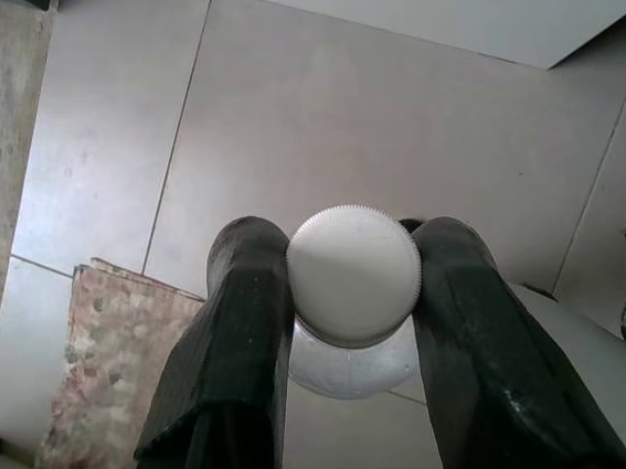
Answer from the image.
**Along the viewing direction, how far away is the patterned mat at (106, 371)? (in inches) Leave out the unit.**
29.9

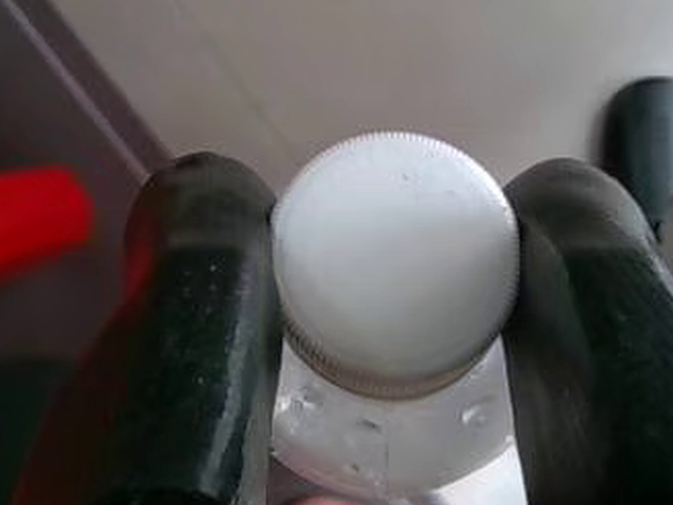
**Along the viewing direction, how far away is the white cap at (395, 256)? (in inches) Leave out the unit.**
3.4

